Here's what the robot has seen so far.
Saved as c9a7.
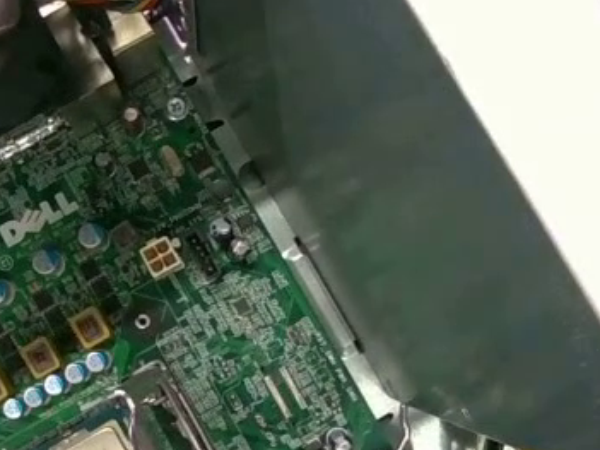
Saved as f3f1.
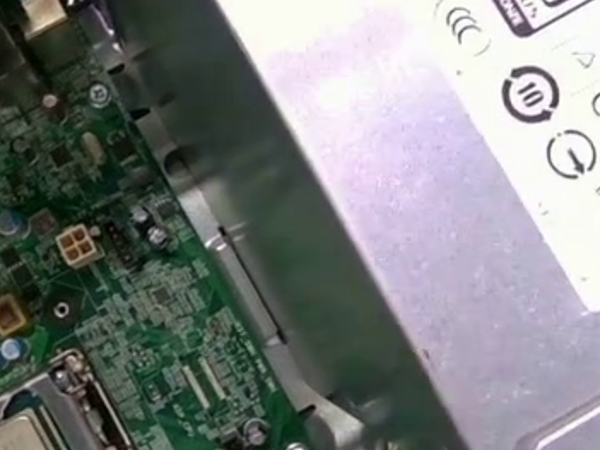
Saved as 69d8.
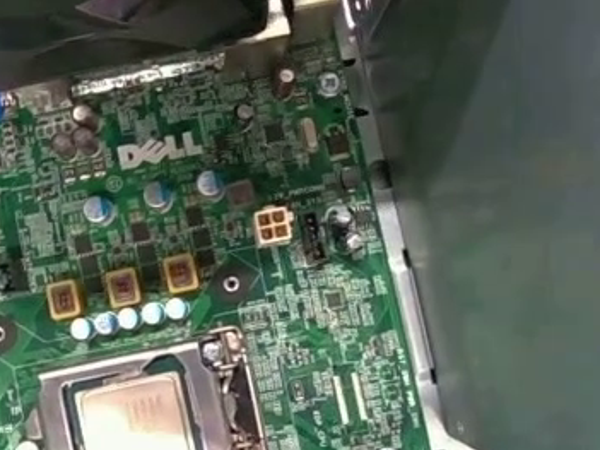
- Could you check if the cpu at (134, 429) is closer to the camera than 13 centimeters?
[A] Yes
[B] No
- [B] No
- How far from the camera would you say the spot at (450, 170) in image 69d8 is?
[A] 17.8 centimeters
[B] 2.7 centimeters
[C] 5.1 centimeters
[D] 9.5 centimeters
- [A] 17.8 centimeters
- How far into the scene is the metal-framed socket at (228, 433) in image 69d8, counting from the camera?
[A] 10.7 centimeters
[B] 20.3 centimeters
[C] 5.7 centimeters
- [B] 20.3 centimeters
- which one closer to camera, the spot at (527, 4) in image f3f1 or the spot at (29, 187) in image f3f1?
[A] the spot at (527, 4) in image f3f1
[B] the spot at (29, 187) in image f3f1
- [A] the spot at (527, 4) in image f3f1
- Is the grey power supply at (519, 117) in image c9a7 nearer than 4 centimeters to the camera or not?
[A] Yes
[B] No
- [B] No
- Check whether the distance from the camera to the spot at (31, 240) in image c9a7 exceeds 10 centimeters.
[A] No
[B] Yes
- [B] Yes
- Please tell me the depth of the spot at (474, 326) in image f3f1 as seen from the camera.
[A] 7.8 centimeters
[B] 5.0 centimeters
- [A] 7.8 centimeters
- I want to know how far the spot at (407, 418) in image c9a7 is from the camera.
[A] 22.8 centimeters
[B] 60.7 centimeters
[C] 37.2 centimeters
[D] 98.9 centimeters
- [A] 22.8 centimeters
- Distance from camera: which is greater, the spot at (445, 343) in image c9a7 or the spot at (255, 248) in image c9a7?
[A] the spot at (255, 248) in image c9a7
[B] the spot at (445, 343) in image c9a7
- [A] the spot at (255, 248) in image c9a7
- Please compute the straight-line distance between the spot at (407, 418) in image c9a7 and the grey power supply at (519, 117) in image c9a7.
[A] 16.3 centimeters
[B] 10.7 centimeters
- [A] 16.3 centimeters
